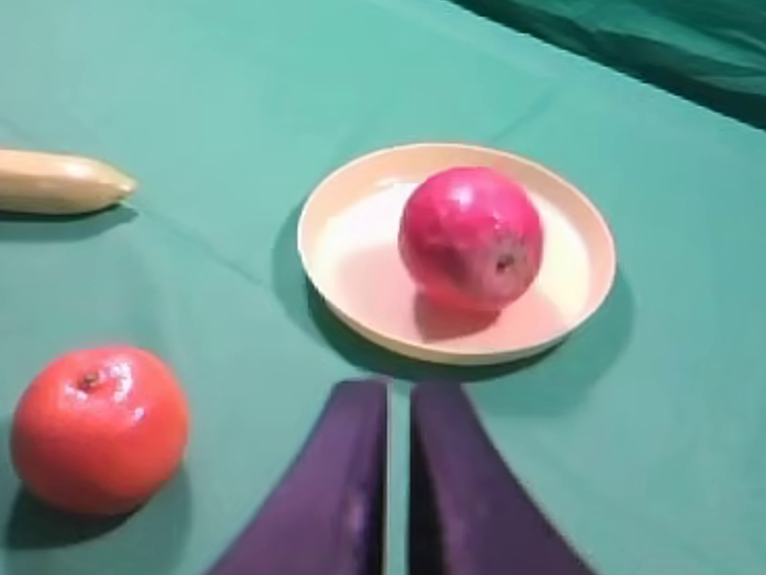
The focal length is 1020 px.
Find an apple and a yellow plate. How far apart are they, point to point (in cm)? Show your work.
Apple: at (471, 240), depth ≈ 52.7 cm
Yellow plate: at (348, 267), depth ≈ 59.9 cm
Gap across the image ≈ 6.9 cm
Depth gap = 59.9 − 52.7 = 7.2 cm
Total distance = √(gap across the image² + depth gap²) = √(6.9² + 7.2²) = 10.0 cm
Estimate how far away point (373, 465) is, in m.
0.096
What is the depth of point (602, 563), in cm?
46.1
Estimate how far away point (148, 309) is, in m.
0.567
